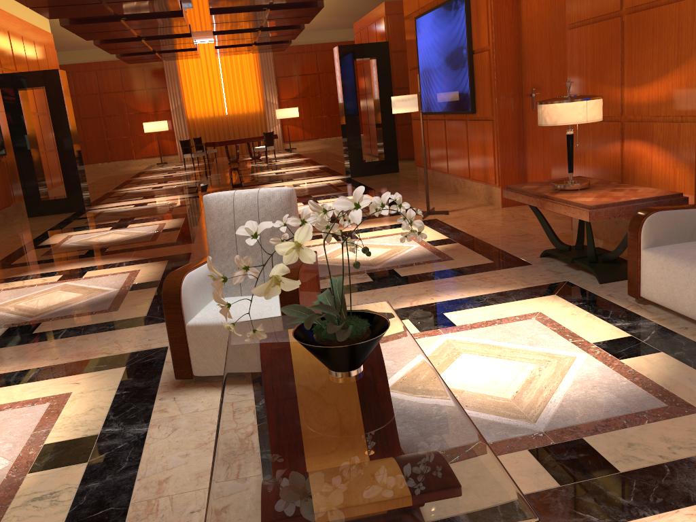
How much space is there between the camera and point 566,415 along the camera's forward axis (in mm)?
2581

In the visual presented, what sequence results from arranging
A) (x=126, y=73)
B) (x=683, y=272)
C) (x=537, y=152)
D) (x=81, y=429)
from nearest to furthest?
(x=81, y=429) → (x=683, y=272) → (x=537, y=152) → (x=126, y=73)

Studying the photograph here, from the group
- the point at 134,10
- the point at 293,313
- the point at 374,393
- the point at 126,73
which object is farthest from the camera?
the point at 126,73

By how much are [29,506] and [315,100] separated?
70.0ft

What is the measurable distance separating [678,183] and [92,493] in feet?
13.4

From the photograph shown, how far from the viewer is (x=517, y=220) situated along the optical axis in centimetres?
649

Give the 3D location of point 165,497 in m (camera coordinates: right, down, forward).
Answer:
(-0.69, 0.99, 2.29)

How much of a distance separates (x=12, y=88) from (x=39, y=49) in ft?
12.3

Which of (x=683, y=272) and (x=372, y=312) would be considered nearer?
(x=372, y=312)

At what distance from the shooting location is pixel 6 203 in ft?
33.8

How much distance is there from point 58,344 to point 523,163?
5367mm

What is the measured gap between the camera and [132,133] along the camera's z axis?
2169 centimetres

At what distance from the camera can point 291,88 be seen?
73.7ft

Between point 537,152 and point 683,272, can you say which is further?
point 537,152

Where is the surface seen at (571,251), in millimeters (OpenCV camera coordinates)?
(1735, 111, 4680)

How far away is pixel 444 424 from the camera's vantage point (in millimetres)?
1682

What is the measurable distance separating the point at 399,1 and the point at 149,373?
1166 centimetres

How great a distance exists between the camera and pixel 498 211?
7.06 meters

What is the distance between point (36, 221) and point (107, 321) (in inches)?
268

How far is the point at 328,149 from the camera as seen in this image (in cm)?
2068

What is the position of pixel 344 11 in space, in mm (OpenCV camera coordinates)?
(-113, -6837, 18245)

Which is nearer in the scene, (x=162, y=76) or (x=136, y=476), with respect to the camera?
(x=136, y=476)

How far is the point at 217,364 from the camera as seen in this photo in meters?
3.18
